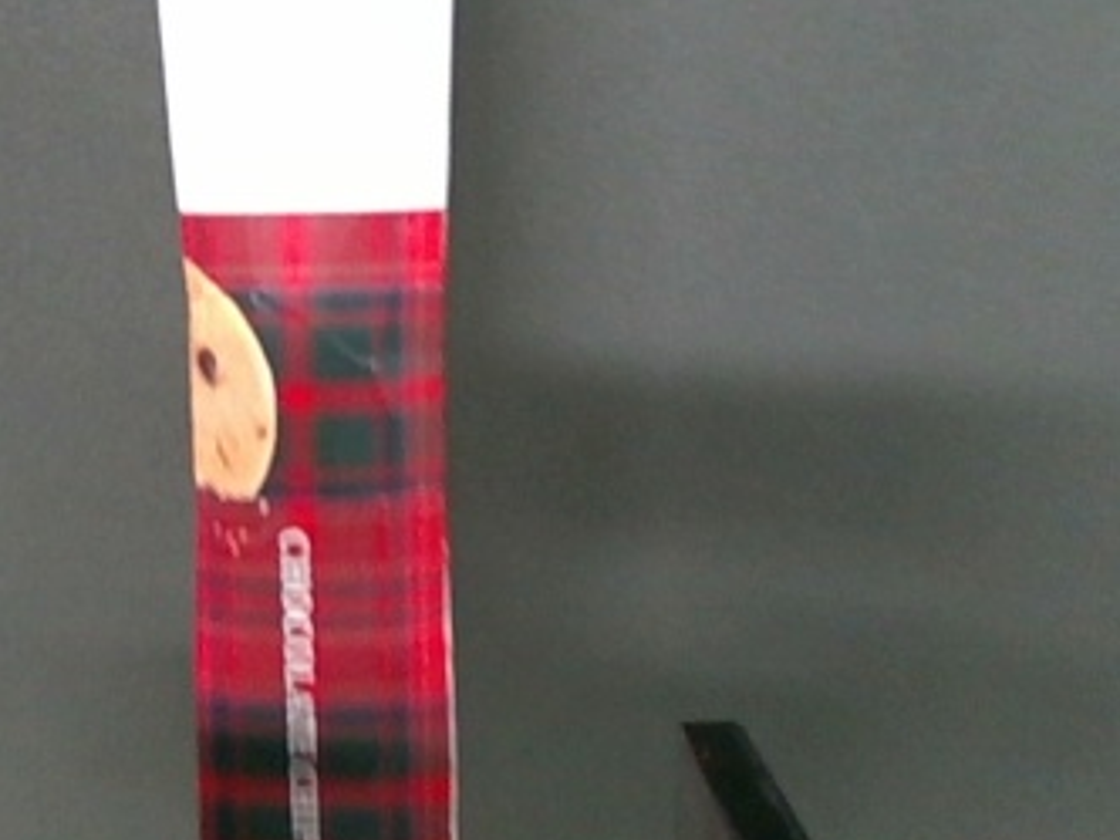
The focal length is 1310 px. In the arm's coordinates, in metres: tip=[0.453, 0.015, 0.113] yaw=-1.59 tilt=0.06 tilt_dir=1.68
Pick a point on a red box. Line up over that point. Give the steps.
Red box: pixel (301, 500)
Where the gripper would land: (304, 647)
Error right in the image ≈ 0.000 m
Error up in the image ≈ 0.022 m
Image right, in the arm's axes = (cos(yaw), sin(yaw)) = (cos(-1.59), sin(-1.59)) = (-0.019, -1.000)
Image up, in the arm's axes = (-sin(yaw), cos(yaw)) = (1.000, -0.019)
Move = error right · image right + error up · image up = 0.000 · (-0.019, -1.000) + 0.022 · (1.000, -0.019) = (0.022, 0.000) m
New position = tip + move = (0.453, 0.015) + (0.022, 0.000) = (0.475, 0.015) m
Length of the move = √(0.022² + 0.000²) = 0.022 m
Lined up before the move (within 0.02 m)? 0.022 ≥ 0.02, so no
